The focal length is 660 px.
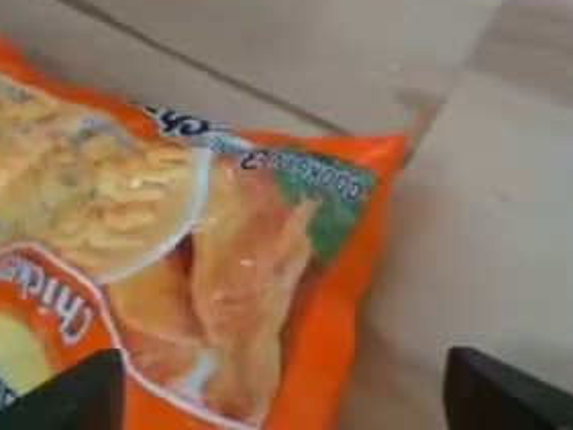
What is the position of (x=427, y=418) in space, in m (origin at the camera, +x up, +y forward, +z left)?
(-0.042, 0.136, -0.029)

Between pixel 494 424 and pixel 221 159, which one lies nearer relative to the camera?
pixel 494 424

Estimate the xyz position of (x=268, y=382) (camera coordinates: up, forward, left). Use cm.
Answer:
(-3.1, 12.3, 0.4)

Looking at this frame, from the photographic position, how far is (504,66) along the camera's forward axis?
14.5cm

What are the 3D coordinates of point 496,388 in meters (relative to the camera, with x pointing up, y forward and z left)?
(-0.024, 0.091, -0.028)

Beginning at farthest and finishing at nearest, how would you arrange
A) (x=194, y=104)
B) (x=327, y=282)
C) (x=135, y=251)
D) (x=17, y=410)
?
1. (x=194, y=104)
2. (x=135, y=251)
3. (x=327, y=282)
4. (x=17, y=410)

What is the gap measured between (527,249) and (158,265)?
7.5 centimetres

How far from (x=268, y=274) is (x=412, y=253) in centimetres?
3.6

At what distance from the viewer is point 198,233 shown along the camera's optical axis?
0.137 m

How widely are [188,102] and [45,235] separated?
0.171 feet

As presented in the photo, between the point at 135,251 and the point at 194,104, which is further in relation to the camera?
the point at 194,104

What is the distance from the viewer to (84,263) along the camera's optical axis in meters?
0.150

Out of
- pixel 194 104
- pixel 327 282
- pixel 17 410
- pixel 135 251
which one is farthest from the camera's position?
pixel 194 104

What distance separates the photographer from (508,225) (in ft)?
0.451

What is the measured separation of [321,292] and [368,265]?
0.011 m

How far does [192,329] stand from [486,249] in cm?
6.1

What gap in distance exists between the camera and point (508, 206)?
13.8cm

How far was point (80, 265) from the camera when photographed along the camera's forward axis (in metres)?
0.151

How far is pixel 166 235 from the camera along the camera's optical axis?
0.141 m

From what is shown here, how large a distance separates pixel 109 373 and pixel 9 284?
86mm

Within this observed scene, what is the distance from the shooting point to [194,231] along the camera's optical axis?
13.7 centimetres

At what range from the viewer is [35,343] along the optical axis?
0.157 m

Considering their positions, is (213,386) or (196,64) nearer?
(213,386)
